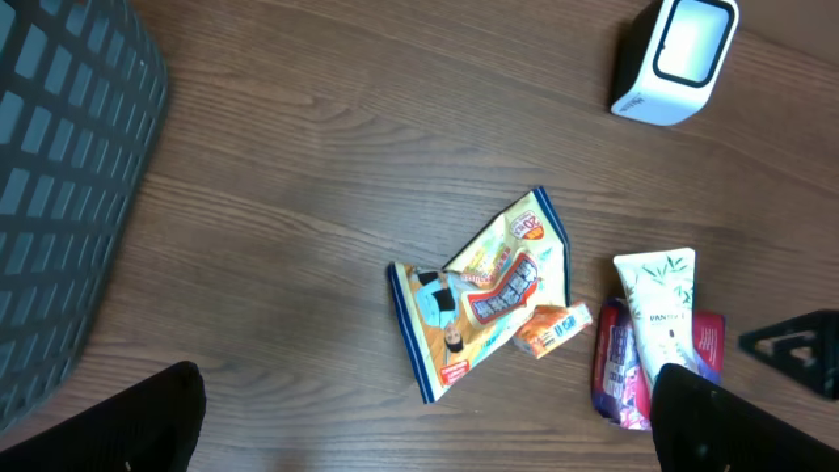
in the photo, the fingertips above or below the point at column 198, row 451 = above
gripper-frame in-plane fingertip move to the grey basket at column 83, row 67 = left 21.9 cm; up 5.1 cm
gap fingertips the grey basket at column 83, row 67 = 31.6 cm
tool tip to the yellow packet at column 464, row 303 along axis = 27.7 cm
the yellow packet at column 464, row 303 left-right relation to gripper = right
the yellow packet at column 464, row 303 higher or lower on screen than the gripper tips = higher
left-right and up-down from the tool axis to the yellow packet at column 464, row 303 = right 4.2 cm; down 17.1 cm
